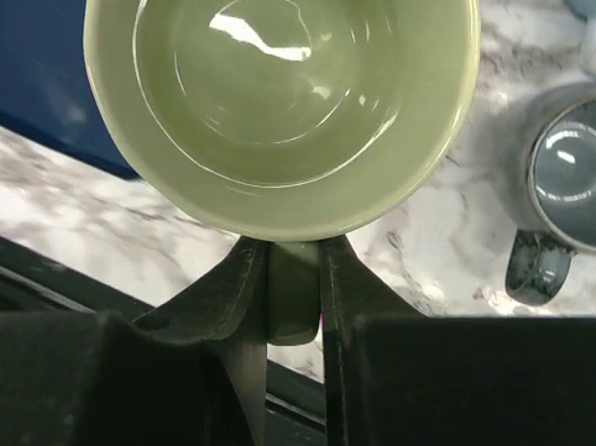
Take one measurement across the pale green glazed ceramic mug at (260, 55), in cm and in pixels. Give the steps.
Physical size ≈ 8.8 cm
Edge pixels: (85, 55), (477, 55)
Apparent size = 477 - 85 = 392 px
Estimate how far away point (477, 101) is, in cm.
32.6
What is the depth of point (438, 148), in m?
0.12
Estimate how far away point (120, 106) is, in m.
0.11
